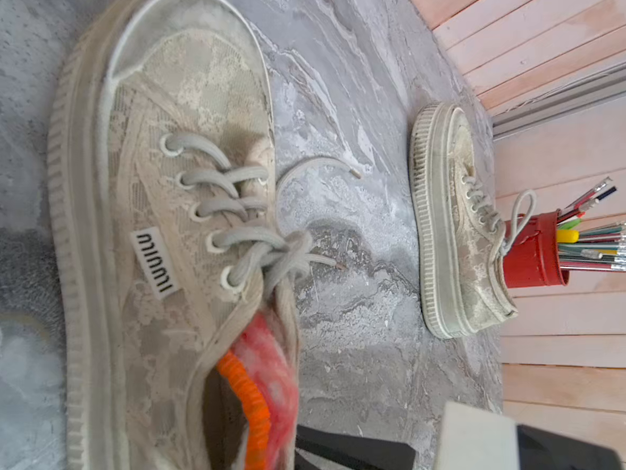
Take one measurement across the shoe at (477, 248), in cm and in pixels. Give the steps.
Real span: about 22.1 cm
Edge pixels: (465, 115), (485, 327)
Span in pixels = sqrt((485 - 465)^2 + (327 - 115)^2) = 213 px
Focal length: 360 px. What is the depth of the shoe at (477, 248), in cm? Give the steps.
Depth = focal length * real span / span in pixels = 360 * 22.1 / 213 = 37.4 cm
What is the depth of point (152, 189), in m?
0.14
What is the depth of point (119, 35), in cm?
13.3
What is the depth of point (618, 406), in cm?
57.3
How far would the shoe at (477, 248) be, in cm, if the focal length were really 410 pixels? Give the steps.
Depth = focal length * real span / span in pixels = 410 * 22.1 / 213 = 42.5 cm
